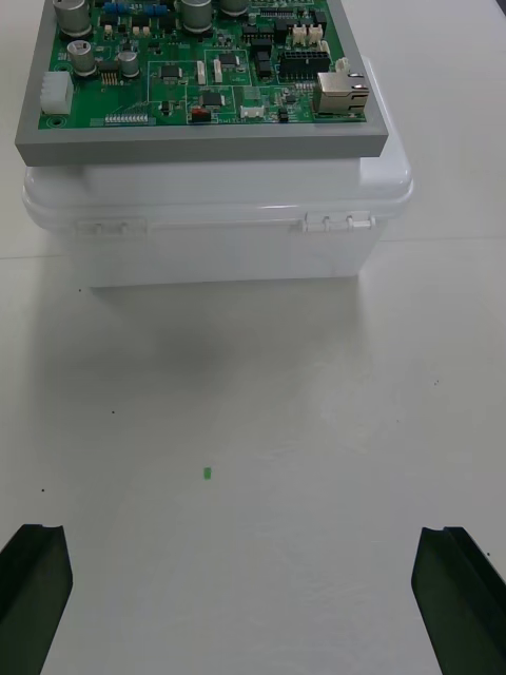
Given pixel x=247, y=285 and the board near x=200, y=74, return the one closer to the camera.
Pretty sure it's the board near x=200, y=74.

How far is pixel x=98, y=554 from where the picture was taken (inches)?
I'd say 10.5 inches.

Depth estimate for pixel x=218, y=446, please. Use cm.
Looks like 30.2 centimetres.

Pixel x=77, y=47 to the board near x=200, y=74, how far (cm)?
roughly 6.6 centimetres

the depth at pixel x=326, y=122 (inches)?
8.7 inches.

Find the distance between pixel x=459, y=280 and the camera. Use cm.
37.7 centimetres.

